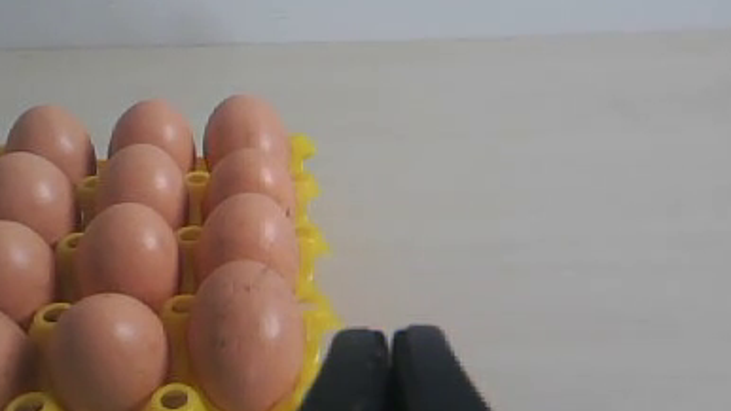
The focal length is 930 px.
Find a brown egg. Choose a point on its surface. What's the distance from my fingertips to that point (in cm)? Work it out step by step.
Where the fingertips would meet: at (388, 400), depth ≈ 12.0 cm
Brown egg: at (106, 349), depth ≈ 32.2 cm
Forward = object depth - fingertip depth = 32.2 - 12.0 = 20.2 cm
Right of the fingertips ≈ -9.4 cm
Down from the fingertips ≈ 3.9 cm
Straight-line distance = sqrt(forward^2 + right^2 + down^2) = sqrt(20.2^2 + (-9.4)^2 + 3.9^2) = 22.6 cm
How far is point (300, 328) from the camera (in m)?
0.35
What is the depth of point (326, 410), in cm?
9.4
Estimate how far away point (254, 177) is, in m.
0.41
